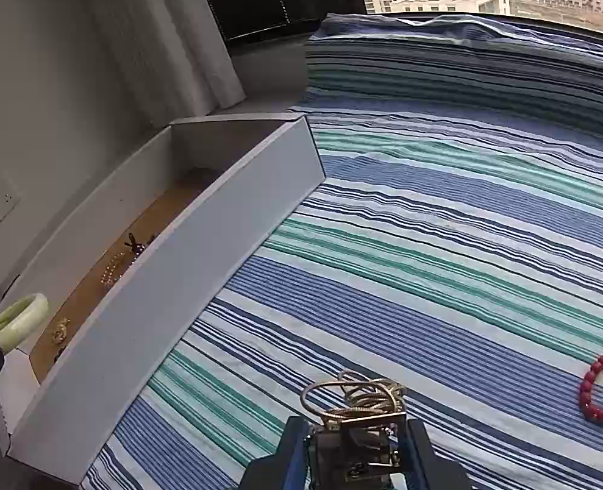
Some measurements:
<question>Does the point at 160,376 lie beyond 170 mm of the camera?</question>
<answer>Yes</answer>
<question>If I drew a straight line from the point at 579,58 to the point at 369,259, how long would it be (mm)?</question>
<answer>487</answer>
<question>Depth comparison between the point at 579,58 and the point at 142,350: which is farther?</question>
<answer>point at 579,58</answer>
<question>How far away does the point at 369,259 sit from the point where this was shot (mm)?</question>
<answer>381</answer>
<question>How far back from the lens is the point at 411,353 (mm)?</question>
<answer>291</answer>
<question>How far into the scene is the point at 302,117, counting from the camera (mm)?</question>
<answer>454</answer>
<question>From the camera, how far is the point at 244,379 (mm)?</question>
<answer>323</answer>
